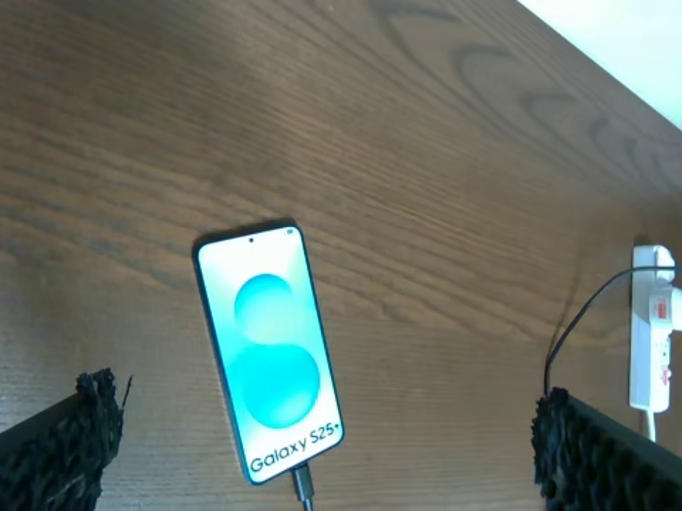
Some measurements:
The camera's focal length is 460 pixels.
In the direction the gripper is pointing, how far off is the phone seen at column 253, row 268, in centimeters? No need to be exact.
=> About 19 cm
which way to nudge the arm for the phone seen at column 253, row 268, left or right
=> Left
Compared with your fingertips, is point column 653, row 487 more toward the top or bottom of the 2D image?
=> Bottom
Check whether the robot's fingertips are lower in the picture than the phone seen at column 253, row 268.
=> Yes
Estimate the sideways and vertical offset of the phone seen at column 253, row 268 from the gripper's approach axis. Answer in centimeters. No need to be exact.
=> Left by 5 cm; down by 6 cm
